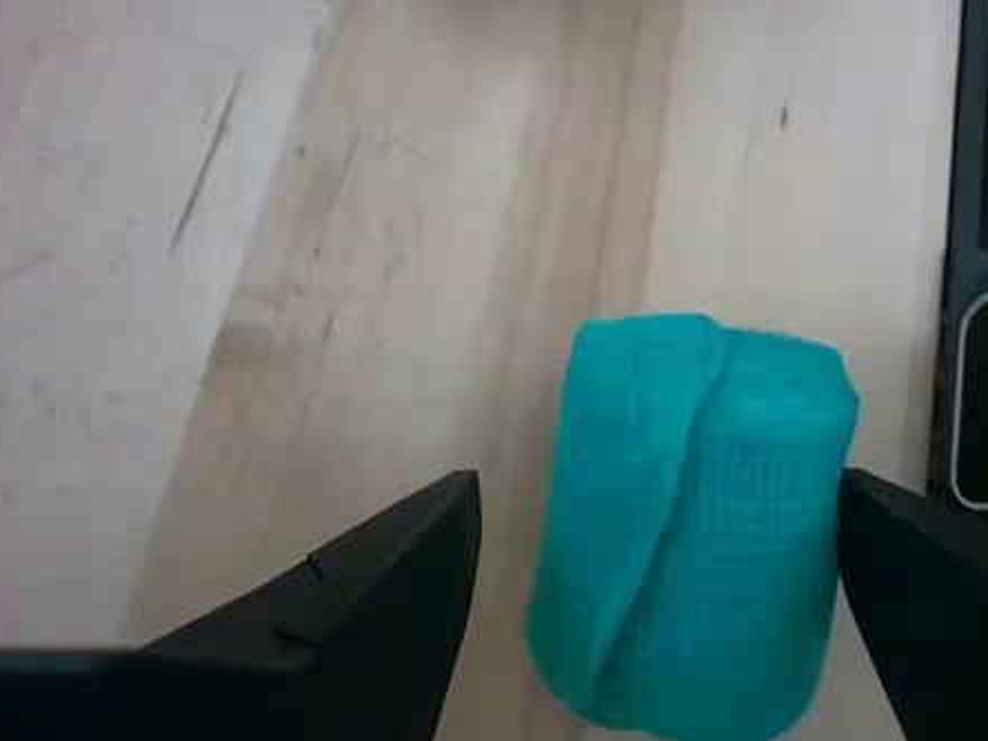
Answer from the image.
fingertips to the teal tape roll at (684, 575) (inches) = 0.7
